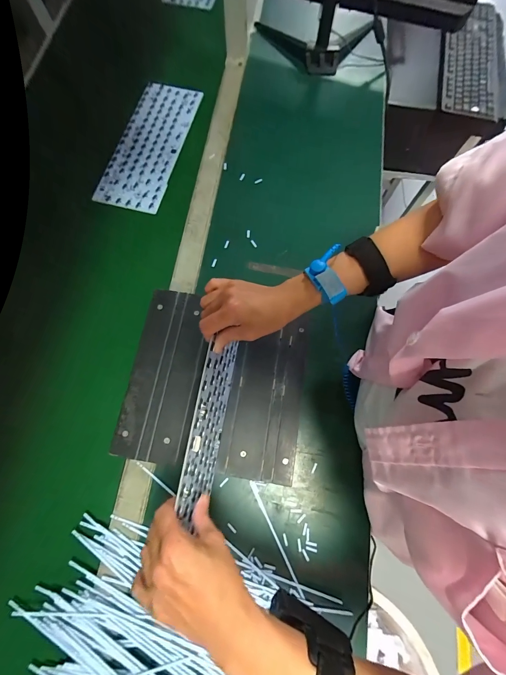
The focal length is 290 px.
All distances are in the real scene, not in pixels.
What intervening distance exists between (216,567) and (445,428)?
0.667 ft

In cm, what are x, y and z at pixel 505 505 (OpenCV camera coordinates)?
(12.9, 8.6, 14.7)

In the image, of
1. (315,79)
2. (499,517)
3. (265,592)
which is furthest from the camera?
(315,79)

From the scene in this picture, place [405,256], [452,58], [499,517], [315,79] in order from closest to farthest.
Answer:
[499,517]
[405,256]
[315,79]
[452,58]

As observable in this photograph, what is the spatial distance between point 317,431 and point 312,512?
0.104 metres

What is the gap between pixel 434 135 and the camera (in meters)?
0.765

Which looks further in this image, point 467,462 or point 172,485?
point 172,485

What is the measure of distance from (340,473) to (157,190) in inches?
22.39

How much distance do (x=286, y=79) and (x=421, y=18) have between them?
0.867 feet

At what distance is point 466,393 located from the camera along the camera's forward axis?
0.187 meters

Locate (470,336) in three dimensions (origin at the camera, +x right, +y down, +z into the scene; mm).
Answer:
(128, -1, 169)

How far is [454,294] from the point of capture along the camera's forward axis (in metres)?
0.206

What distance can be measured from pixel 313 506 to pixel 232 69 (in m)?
0.845

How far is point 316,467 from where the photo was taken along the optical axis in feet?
1.317

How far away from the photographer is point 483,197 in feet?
0.709

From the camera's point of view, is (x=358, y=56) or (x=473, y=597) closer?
(x=473, y=597)

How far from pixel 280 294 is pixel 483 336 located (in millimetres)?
182

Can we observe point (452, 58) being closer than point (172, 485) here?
No

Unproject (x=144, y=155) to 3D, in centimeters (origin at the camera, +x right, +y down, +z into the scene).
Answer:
(-21.0, -35.3, 56.0)

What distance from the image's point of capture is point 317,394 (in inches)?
16.80

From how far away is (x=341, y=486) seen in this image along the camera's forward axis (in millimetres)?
396

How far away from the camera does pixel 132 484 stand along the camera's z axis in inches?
15.35

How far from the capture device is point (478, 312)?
0.540 ft
